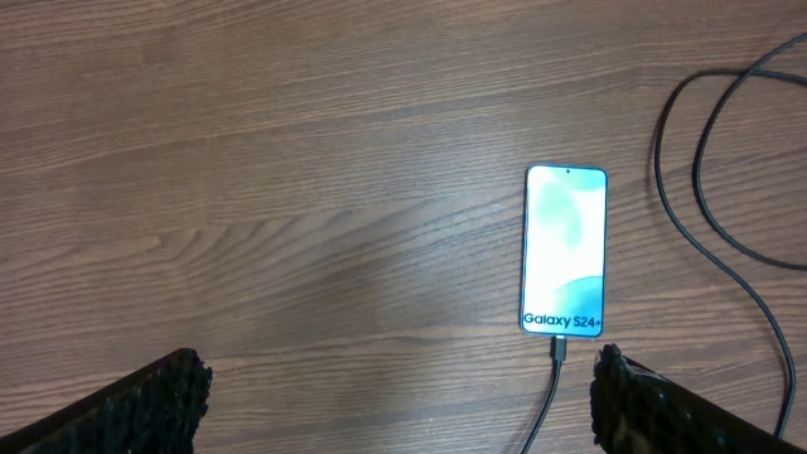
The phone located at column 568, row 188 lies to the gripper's right.
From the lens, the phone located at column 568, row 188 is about 15.2 inches away.
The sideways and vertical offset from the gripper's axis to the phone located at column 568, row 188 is 6.1 inches right and 2.5 inches down.
